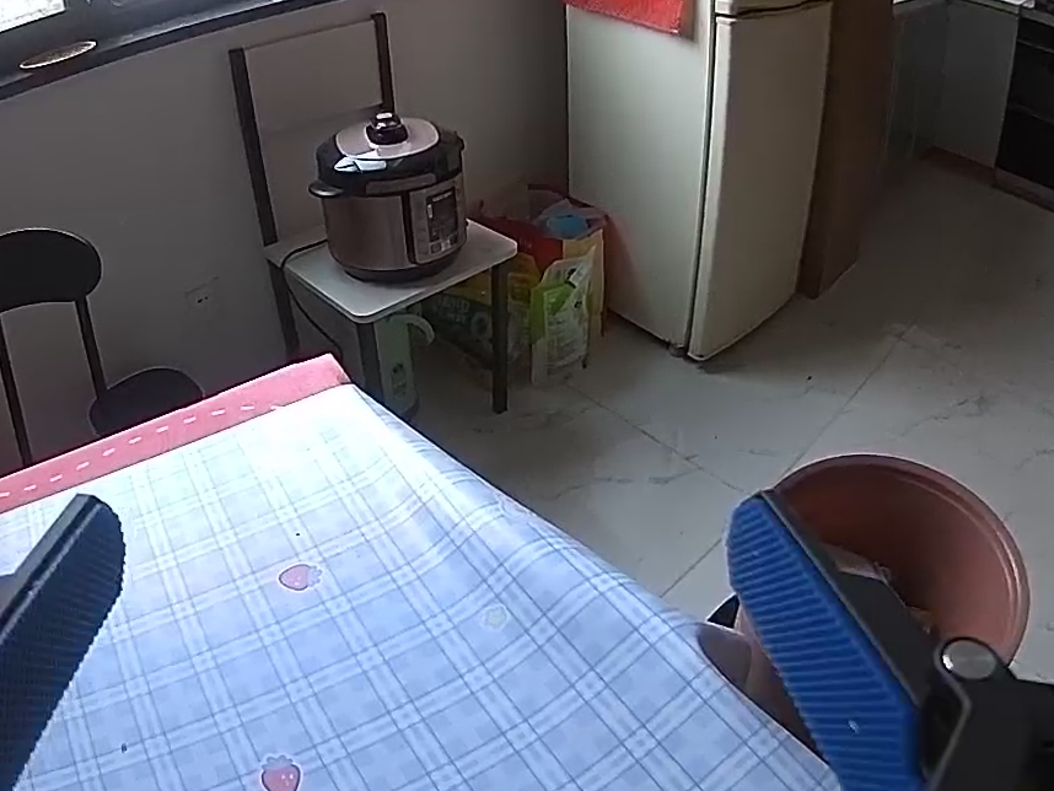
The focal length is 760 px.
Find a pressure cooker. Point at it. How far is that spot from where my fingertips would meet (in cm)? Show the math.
Where the fingertips would meet: pixel (427, 489), depth ≈ 13.1 cm
Pressure cooker: pixel (390, 172), depth ≈ 129.6 cm
Forward = object depth - fingertip depth = 129.6 - 13.1 = 116.5 cm
Right of the fingertips ≈ -6.7 cm
Down from the fingertips ≈ -24.2 cm
Distance = √(forward² + right² + down²) = √(116.5² + (-6.7)² + (-24.2)²) = 119.2 cm
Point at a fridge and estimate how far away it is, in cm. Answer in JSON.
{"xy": [697, 134], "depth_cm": 152.8}
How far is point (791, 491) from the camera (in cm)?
56.8
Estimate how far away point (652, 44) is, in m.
1.528
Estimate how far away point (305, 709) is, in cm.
42.1
